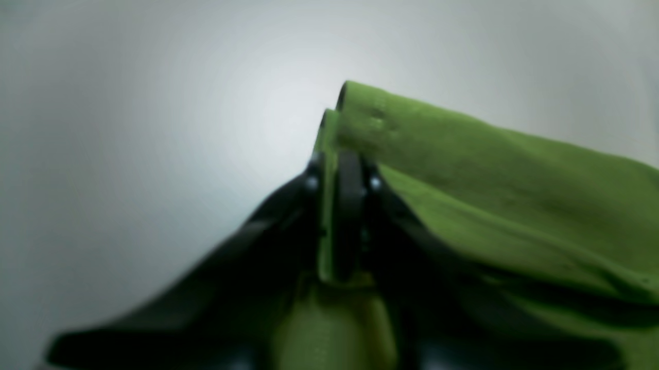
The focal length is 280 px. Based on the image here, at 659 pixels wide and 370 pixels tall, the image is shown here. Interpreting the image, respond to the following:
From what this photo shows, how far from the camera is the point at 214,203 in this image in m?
0.14

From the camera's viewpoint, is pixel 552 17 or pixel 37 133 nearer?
pixel 37 133

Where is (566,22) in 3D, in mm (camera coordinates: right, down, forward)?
(168, -120, 200)

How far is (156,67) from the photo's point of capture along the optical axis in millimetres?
154

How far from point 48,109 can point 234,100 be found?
9.4 centimetres

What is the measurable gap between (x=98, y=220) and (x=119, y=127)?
0.05 metres

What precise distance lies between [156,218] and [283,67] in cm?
10.4

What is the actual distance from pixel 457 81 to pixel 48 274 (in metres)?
0.23

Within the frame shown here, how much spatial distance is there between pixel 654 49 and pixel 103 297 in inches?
15.04

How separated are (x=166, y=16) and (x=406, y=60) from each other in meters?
0.15

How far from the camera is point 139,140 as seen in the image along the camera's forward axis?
0.14 metres

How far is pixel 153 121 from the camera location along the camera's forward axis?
5.68 inches

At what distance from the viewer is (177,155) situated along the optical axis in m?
0.14

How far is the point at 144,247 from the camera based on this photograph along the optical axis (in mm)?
126

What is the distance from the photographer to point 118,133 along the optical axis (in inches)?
5.54

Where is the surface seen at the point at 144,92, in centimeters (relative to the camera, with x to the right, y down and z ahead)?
(-10.2, -5.1, 14.9)

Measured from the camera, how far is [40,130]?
0.14 metres

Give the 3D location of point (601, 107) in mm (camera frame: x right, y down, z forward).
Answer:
(176, -54, 182)

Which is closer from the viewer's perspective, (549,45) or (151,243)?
(151,243)

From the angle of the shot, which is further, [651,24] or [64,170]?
[651,24]

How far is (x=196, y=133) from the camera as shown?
144 millimetres
